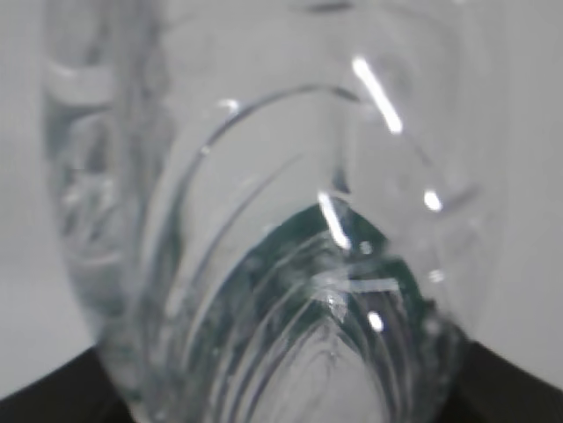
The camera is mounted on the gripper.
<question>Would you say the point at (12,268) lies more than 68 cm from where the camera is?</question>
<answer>No.</answer>
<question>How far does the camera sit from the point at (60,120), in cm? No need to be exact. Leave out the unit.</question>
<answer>26</answer>
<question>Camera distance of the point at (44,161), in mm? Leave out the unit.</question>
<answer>278</answer>
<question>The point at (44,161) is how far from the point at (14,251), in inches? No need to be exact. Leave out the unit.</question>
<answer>2</answer>
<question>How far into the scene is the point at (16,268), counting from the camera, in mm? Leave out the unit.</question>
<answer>280</answer>
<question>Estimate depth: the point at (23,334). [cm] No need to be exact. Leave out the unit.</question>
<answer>30</answer>
